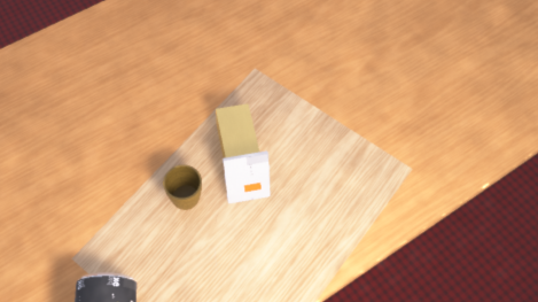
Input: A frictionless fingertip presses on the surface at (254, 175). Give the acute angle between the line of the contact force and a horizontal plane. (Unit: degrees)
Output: 24
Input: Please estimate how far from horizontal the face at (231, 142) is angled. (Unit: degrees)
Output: 0
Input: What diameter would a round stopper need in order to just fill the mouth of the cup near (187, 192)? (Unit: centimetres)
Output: 4.7
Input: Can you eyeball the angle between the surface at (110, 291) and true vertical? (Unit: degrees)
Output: 69
